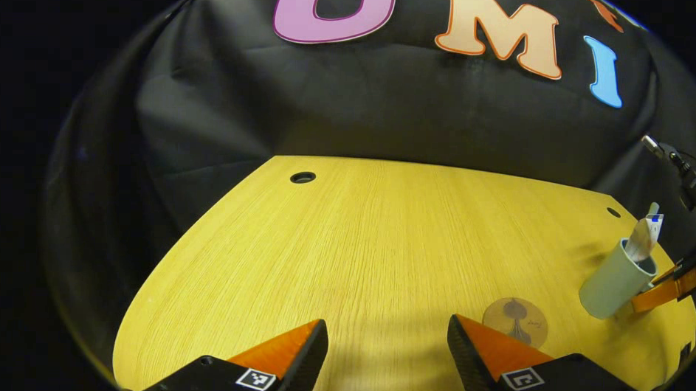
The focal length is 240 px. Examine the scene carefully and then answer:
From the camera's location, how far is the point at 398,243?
30.6 cm

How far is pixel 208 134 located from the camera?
508 millimetres

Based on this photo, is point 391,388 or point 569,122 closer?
point 391,388

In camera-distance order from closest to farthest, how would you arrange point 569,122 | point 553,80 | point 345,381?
point 345,381, point 553,80, point 569,122

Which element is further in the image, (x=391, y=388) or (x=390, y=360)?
(x=390, y=360)

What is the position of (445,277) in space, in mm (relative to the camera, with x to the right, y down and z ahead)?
(113, 109, 244)

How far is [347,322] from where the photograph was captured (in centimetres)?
19.9

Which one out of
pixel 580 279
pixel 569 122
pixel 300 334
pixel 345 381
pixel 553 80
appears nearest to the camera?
pixel 300 334

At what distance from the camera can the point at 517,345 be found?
0.072 m

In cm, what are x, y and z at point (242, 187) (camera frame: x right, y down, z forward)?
(-22.1, -2.4, 46.0)

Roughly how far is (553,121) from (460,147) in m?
0.282

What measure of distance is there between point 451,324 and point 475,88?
1.747 ft

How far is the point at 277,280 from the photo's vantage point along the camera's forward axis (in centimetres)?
24.9

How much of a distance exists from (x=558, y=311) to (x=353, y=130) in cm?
55.5

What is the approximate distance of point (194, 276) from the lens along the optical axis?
0.808 ft

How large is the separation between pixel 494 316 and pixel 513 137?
0.496m

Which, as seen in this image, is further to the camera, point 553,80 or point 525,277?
point 553,80

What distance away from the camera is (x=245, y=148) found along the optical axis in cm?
56.5

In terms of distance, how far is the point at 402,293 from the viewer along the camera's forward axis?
22.8cm

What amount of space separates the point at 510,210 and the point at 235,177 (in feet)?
2.144

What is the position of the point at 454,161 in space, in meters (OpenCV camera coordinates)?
(0.258, -0.103, 0.540)

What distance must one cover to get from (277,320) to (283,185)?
312mm

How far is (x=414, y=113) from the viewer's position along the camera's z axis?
0.493 metres
